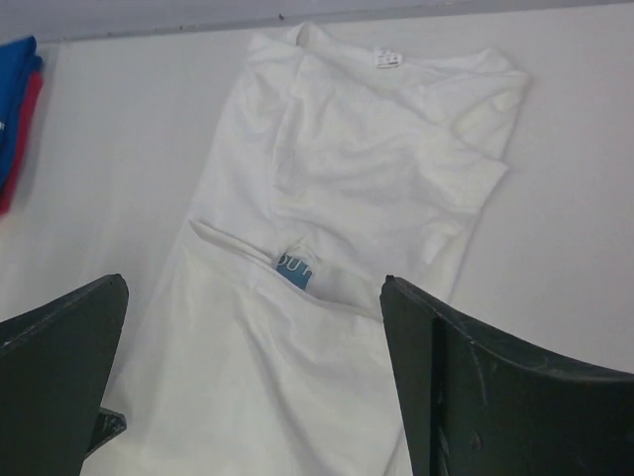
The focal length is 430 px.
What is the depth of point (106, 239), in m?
0.435
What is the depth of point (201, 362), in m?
0.367
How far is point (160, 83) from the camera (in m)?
0.469
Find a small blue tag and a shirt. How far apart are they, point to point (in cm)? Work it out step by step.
Small blue tag: pixel (295, 269), depth ≈ 36.4 cm
Shirt: pixel (346, 169), depth ≈ 37.5 cm
Offset across the image ≈ 9.8 cm
Depth offset = 37.5 - 36.4 = 1.1 cm
Total distance = √(offset across the image² + depth offset²) = √(9.8² + 1.1²) = 9.9 cm
